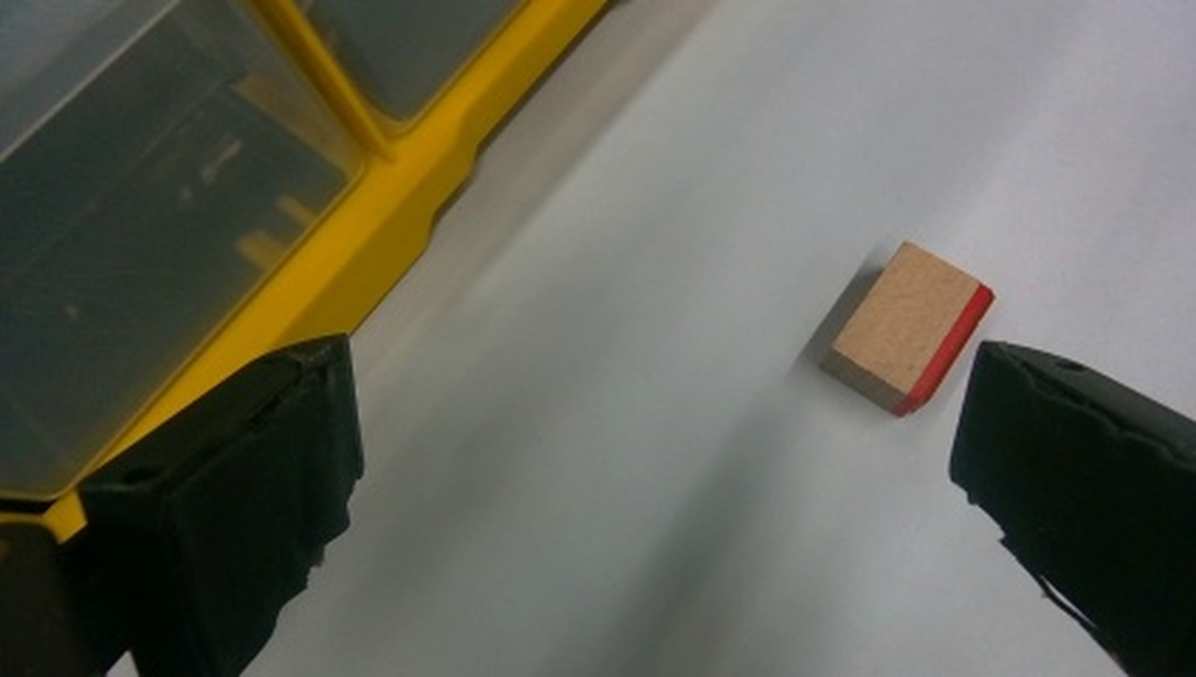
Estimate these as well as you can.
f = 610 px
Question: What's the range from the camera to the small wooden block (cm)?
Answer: 14.4 centimetres

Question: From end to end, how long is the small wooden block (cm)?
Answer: 3.7 centimetres

